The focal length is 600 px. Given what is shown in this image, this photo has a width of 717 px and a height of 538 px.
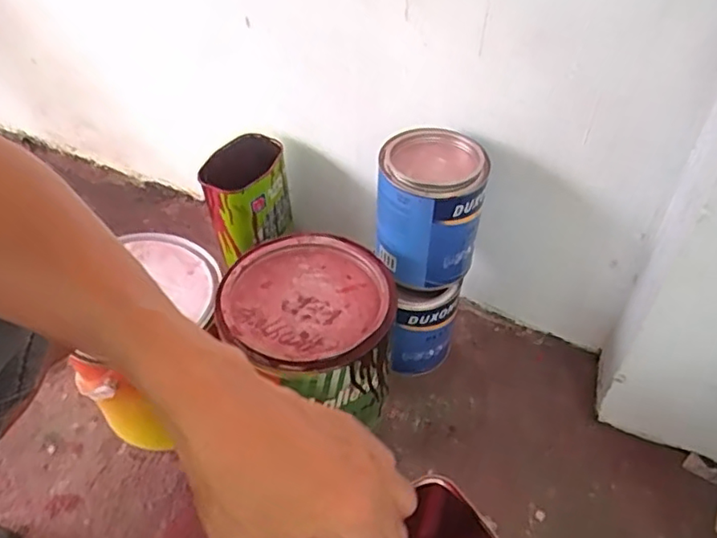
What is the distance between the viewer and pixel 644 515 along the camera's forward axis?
1.955 feet

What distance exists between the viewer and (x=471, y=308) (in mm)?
773

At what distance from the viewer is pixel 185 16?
0.717 m

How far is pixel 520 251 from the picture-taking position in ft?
2.261

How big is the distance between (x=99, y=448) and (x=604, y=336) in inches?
22.58

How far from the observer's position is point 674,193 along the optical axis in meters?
0.544

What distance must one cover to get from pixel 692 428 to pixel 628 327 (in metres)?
0.133

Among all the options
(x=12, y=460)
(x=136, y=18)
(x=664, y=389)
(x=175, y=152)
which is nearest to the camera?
(x=664, y=389)

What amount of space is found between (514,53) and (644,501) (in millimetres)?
468

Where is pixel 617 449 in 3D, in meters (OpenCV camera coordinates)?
(0.285, 0.199, 0.650)

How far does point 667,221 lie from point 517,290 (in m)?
0.218

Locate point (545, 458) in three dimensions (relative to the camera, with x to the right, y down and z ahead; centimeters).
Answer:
(20.3, 20.5, 64.2)

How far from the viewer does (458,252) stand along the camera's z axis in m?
0.596

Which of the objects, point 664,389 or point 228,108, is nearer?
point 664,389

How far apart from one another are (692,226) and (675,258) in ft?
0.133

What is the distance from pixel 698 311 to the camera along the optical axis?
520 mm

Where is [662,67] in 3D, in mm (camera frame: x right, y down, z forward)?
(274, -183, 530)

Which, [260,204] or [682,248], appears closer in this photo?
[682,248]

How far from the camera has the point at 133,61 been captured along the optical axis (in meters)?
0.788

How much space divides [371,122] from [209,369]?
1.395ft

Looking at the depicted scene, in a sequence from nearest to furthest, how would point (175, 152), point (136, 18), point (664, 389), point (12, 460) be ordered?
point (664, 389), point (12, 460), point (136, 18), point (175, 152)

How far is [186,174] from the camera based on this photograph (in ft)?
2.845

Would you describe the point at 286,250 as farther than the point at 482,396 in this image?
No
